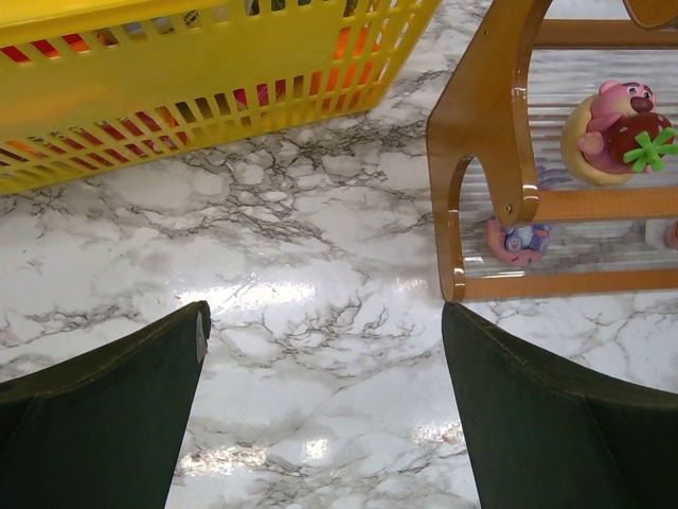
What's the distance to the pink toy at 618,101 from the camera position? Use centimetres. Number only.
24.5

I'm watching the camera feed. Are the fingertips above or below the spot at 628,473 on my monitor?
above

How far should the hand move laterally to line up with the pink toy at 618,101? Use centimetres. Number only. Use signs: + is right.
+17.2

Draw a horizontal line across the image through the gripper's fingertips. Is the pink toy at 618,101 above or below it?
above

